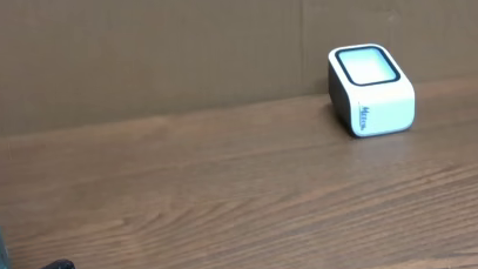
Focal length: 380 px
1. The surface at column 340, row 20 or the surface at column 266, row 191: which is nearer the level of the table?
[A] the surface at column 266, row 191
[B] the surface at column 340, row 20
A
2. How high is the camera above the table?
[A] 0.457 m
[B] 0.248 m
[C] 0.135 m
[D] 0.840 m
B
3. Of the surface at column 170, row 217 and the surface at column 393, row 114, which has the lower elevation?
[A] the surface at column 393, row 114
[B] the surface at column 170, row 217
B
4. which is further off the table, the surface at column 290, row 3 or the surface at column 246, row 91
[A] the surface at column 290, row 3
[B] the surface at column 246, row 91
A
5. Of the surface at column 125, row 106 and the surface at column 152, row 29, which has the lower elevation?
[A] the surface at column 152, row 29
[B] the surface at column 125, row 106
B
